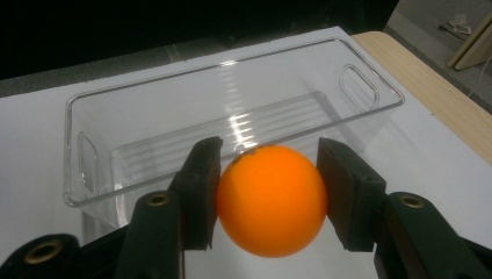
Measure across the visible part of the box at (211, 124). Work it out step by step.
Actual size: about 25.9 cm
Endpoints: (65, 171), (379, 71)
Size in pixels = sqrt((379 - 65)^2 + (171 - 71)^2) = 330 px
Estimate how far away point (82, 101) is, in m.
0.20
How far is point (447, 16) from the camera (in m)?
1.75
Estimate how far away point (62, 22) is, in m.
1.04
